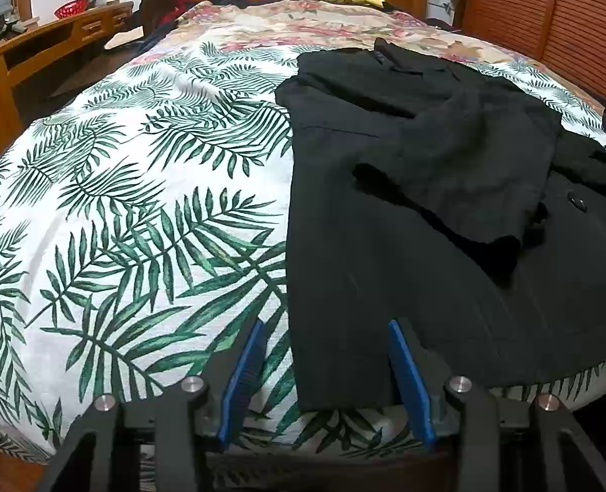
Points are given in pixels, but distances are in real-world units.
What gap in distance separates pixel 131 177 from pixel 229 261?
13.1 centimetres

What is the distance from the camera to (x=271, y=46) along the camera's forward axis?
590 mm

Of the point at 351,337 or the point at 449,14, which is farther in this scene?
the point at 449,14

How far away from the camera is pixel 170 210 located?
0.594 ft

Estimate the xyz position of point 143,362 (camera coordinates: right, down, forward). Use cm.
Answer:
(-7.0, 5.0, 11.5)

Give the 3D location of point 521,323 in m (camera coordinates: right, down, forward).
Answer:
(0.105, 0.038, 0.119)

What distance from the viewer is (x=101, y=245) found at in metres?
0.16

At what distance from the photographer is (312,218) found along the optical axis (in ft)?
0.50

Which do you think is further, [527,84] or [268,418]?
[527,84]

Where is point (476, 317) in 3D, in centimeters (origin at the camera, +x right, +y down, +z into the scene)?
(7.8, 3.3, 12.2)

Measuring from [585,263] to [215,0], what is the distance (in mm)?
1852

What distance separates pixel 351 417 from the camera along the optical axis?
0.11m

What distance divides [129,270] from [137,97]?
1.280 ft

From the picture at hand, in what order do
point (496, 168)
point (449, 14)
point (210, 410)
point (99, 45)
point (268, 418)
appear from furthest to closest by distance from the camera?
point (449, 14)
point (99, 45)
point (496, 168)
point (268, 418)
point (210, 410)

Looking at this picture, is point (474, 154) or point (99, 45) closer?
point (474, 154)

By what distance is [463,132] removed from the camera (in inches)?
8.38

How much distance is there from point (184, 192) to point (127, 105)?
0.31 meters

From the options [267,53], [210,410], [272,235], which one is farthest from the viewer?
[267,53]

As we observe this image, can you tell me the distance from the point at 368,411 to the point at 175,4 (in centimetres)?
178.5

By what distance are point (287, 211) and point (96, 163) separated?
0.638 ft

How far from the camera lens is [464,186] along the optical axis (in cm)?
17.7

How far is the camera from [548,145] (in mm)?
233

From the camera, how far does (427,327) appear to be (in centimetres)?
11.9
